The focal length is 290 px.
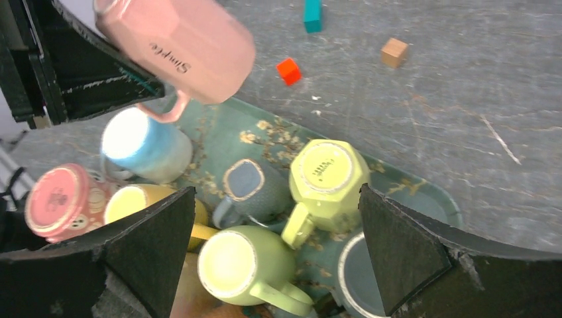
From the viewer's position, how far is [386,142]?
366 mm

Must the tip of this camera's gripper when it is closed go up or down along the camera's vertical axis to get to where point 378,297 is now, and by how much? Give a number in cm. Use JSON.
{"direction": "down", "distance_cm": 9.1}

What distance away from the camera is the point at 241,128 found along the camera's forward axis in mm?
426

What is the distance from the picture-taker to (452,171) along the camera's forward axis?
0.33m

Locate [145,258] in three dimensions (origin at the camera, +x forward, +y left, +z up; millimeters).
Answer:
(93, 44, -32)

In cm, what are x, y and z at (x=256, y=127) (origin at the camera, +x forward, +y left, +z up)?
(41.9, 3.3, 4.7)

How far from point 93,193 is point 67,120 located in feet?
0.52

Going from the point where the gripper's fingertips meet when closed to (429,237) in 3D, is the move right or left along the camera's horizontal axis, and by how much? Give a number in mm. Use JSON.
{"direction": "right", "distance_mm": 44}

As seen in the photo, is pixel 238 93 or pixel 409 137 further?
pixel 238 93

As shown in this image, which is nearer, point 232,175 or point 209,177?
point 232,175

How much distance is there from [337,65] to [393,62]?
0.08 metres

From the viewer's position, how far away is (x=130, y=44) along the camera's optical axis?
20.2cm

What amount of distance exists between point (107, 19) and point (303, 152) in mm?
180

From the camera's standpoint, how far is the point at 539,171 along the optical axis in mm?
309

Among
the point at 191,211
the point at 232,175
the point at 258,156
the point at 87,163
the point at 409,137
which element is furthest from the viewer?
the point at 87,163

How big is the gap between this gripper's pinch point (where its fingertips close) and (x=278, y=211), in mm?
180

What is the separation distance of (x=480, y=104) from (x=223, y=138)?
34.3cm

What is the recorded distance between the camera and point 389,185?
1.119 ft

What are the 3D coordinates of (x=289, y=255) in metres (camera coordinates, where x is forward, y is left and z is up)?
(0.309, -0.011, -0.103)

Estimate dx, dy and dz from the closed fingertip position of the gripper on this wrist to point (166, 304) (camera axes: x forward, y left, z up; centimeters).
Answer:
(-3.8, 4.2, -4.0)

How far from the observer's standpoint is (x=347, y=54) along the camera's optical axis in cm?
42.8

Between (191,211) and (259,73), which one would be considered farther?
(259,73)

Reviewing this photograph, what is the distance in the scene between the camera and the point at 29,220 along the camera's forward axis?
0.32 metres

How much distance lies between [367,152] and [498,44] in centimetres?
22.4

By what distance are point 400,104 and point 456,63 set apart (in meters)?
0.09

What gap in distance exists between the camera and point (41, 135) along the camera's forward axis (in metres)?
0.55

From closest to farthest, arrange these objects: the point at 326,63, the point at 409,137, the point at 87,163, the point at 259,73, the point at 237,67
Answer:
the point at 237,67 < the point at 409,137 < the point at 326,63 < the point at 259,73 < the point at 87,163
